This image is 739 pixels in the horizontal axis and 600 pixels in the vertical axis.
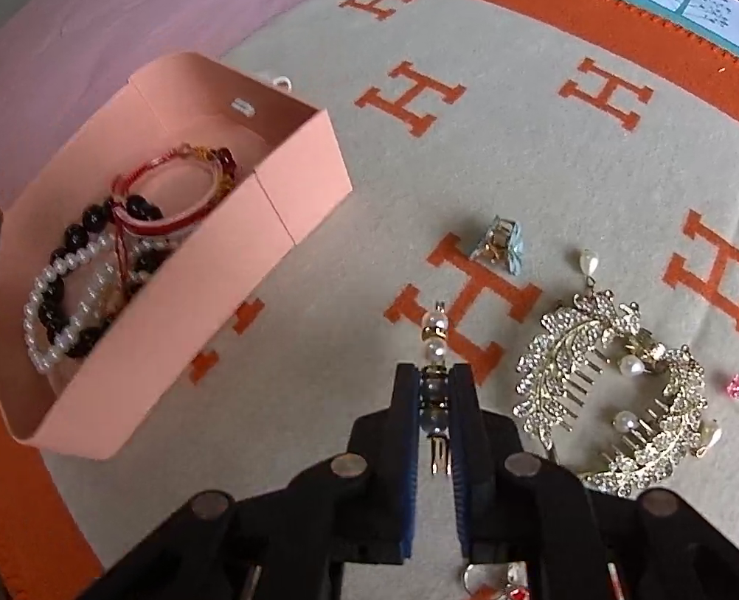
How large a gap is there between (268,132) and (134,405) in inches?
5.37

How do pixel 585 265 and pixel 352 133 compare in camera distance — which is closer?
pixel 585 265

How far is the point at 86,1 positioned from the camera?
0.77 m

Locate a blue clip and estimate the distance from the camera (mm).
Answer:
(498, 243), 163 mm

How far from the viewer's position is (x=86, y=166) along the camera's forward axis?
207mm

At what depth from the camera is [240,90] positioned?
0.19 meters

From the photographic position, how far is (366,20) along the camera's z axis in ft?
0.84

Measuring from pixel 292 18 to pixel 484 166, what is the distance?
198 mm

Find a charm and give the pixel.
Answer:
(511, 589)

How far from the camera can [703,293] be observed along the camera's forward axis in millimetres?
147

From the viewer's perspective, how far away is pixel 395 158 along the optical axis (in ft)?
0.66

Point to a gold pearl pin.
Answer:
(434, 341)

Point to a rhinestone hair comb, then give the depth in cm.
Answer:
[566, 352], 13.8 cm

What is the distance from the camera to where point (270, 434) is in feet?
0.52

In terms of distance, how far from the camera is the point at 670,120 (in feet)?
0.60

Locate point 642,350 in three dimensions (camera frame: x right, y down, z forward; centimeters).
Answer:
(9.5, 2.0, 13.7)

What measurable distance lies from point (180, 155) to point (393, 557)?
21.8 centimetres

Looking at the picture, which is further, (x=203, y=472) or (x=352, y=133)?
(x=352, y=133)

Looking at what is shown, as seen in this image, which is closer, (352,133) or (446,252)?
(446,252)

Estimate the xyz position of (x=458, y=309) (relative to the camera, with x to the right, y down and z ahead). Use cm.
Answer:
(3.3, 0.4, 16.5)

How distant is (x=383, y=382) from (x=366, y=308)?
3.0 cm
